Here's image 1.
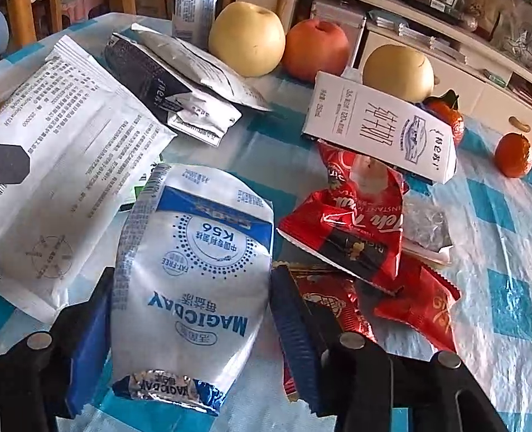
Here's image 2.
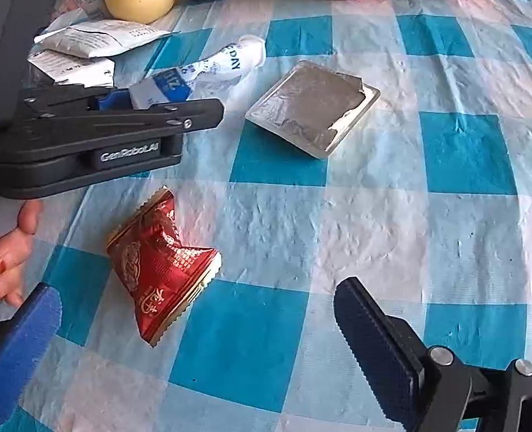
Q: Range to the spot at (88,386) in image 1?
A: 7.2 centimetres
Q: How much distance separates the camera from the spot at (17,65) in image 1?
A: 27.9 centimetres
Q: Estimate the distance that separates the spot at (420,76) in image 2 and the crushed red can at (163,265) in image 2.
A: 19.8 centimetres
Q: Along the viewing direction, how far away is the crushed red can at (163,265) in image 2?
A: 14.6 centimetres
